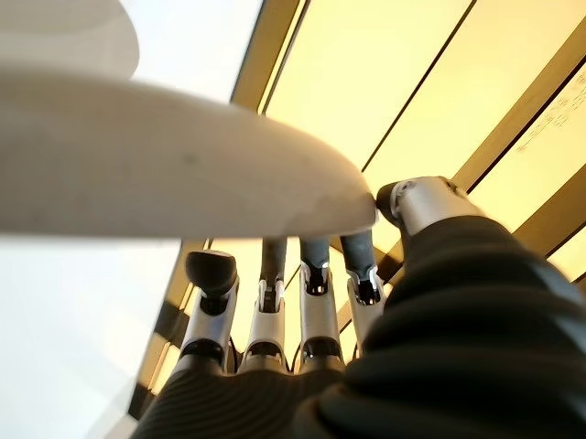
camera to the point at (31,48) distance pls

Depth: 22.3cm.

